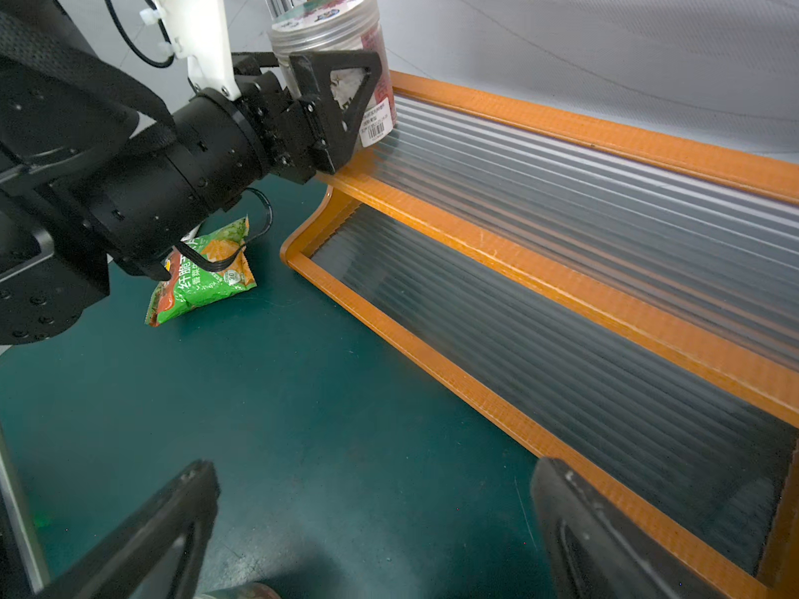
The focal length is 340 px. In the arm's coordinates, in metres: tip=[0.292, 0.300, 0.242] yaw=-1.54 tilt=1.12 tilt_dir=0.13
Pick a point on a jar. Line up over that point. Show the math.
Jar: at (334, 31)
Going straight down, the gripper lands at: (427, 535)
Offset right in the image ≈ -0.023 m
Offset up in the image ≈ 0.254 m
Image right, in the arm's axes = (cos(yaw), sin(yaw)) = (cos(-1.54), sin(-1.54)) = (0.031, -1.000)
Image up, in the arm's axes = (-sin(yaw), cos(yaw)) = (1.000, 0.031)
Move = offset right × image right + offset up × image up = -0.023 × (0.031, -1.000) + 0.254 × (1.000, 0.031) = (0.253, 0.031) m
Goal = tip + move = (0.292, 0.300) + (0.253, 0.031) = (0.545, 0.331) m
Distance to move = √(0.253² + 0.031²) = 0.255 m
Lined up already (within 0.02 m)? 0.255 ≥ 0.02, so no
